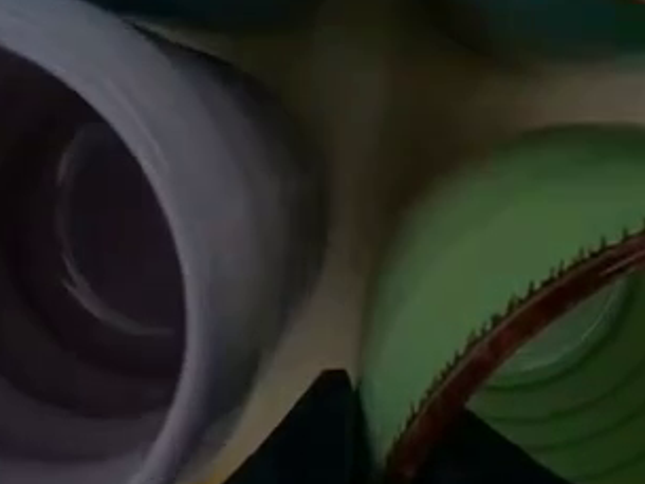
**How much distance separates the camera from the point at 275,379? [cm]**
about 19.0 centimeters

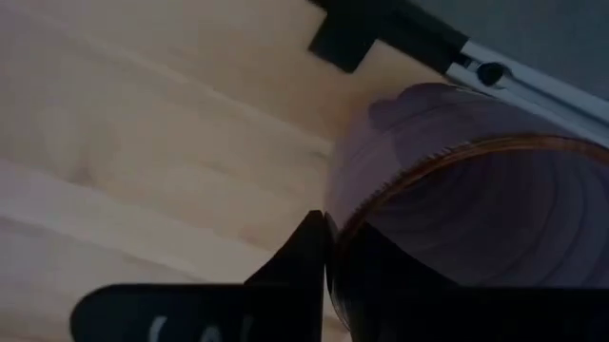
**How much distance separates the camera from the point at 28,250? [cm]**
about 21.9 centimeters

